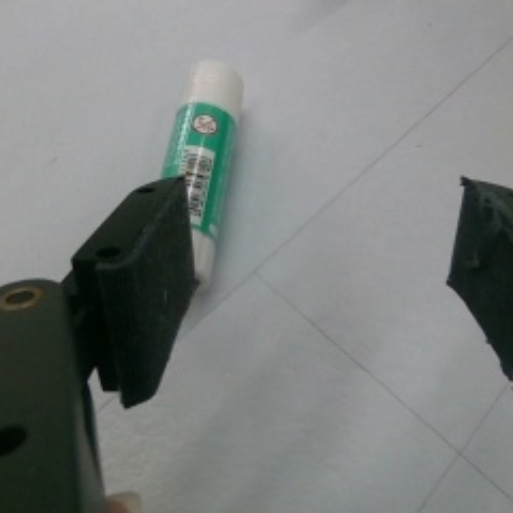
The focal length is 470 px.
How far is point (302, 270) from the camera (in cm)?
17.5
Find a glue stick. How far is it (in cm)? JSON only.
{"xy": [204, 161], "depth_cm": 16.9}
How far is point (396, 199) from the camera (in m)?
0.191
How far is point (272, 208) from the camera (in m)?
0.188
